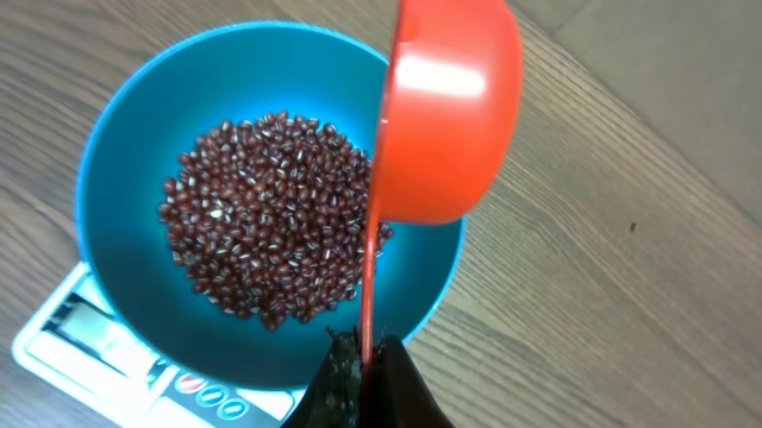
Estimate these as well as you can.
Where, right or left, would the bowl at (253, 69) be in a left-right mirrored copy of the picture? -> right
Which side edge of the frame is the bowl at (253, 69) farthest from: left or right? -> right
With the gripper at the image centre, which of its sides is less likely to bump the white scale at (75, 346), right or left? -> right
